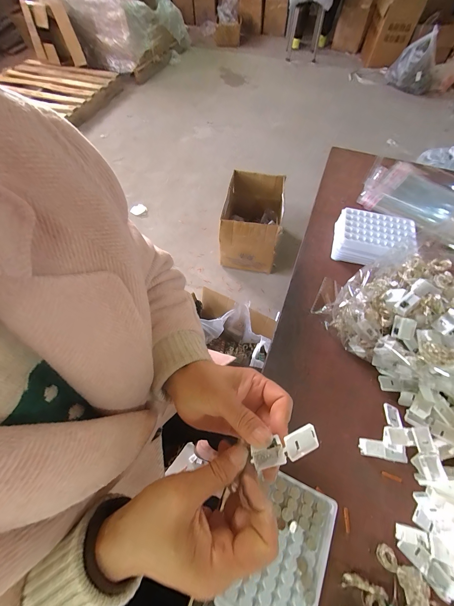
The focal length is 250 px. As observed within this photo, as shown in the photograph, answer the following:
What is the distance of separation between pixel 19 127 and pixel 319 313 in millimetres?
401

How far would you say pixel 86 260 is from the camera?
220 mm

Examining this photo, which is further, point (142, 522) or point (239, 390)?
point (239, 390)

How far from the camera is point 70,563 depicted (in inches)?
6.83

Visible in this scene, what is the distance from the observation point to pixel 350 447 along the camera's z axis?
1.043 feet

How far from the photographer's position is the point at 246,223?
1.078 m

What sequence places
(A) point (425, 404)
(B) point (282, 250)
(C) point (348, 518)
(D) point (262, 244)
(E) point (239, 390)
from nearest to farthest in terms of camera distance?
(E) point (239, 390)
(C) point (348, 518)
(A) point (425, 404)
(D) point (262, 244)
(B) point (282, 250)

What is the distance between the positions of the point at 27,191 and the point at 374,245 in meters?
0.458

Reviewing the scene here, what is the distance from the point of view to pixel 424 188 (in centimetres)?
54.4

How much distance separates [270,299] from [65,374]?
1.086 m

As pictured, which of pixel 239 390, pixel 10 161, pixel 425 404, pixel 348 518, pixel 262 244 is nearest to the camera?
pixel 10 161

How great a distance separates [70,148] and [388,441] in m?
0.449

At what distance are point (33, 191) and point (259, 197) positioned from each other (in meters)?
1.254

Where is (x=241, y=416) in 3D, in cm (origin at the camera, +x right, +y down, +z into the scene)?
(1.2, 9.7, 21.4)

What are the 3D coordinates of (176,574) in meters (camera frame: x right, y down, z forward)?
(-0.033, 0.179, 0.165)

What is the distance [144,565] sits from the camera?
17.3cm

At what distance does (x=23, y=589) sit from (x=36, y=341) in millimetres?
181

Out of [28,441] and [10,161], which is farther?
[10,161]

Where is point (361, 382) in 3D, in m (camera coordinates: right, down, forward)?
(0.191, 0.113, 0.355)

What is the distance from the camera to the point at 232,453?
0.206 metres

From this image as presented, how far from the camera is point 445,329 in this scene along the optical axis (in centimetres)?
27.2

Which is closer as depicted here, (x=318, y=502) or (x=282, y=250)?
(x=318, y=502)

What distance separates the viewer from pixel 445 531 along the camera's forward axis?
261 mm
